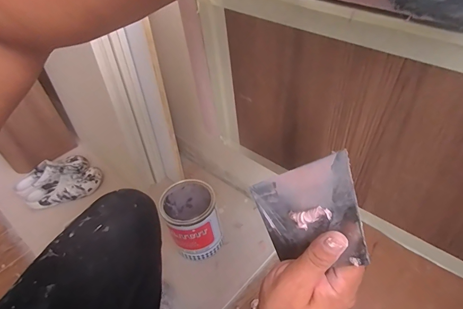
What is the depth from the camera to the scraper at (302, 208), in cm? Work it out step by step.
Edge pixels: (341, 150), (364, 266)
Real size across the view: about 10.5 cm
Size in the image = sqrt((364 - 341)^2 + (266 - 150)^2) = 118 px
Focal length: about 320 px
Distance from the camera = focal length * real size / size in the image = 320 * 10.5 / 118 = 28.5 cm
